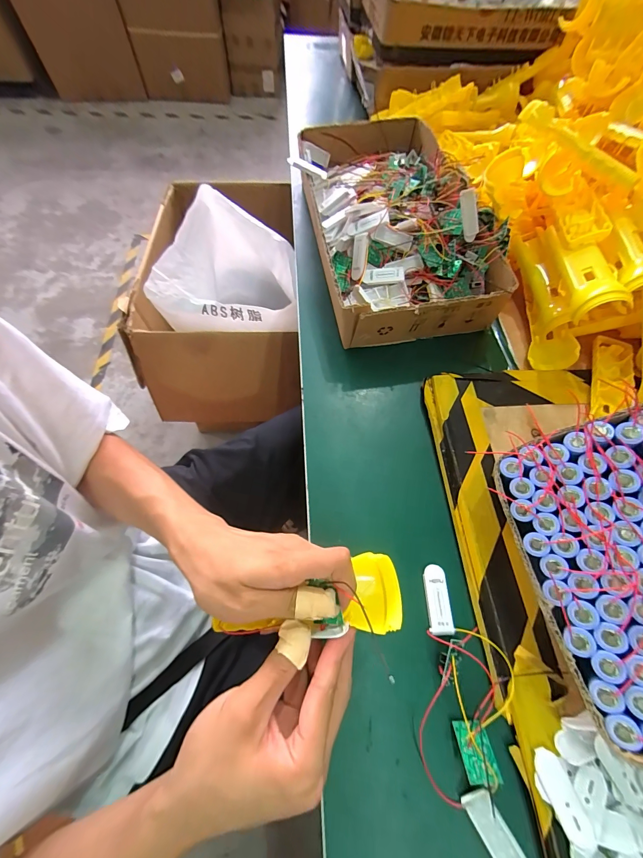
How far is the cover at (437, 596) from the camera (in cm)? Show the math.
Opposite edges: (433, 564), (442, 637)
Actual size ≈ 6.9 cm
Size in the image = √((442 − 433)² + (637 − 564)²) = 74 px
Focal length ≈ 320 px
Depth = focal length × actual size ÷ size in the image = 320 × 6.9 ÷ 74 = 29.8 cm
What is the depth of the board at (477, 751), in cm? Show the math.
Opposite edges: (471, 720), (493, 791)
Actual size ≈ 5.7 cm
Size in the image = √((493 − 471)² + (791 − 720)²) = 74 px
Depth = focal length × actual size ÷ size in the image = 320 × 5.7 ÷ 74 = 24.6 cm
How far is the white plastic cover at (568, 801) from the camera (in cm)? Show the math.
Opposite edges: (538, 748), (587, 852)
Actual size ≈ 8.4 cm
Size in the image = √((587 − 538)² + (852 − 748)²) = 115 px
Depth = focal length × actual size ÷ size in the image = 320 × 8.4 ÷ 115 = 23.4 cm
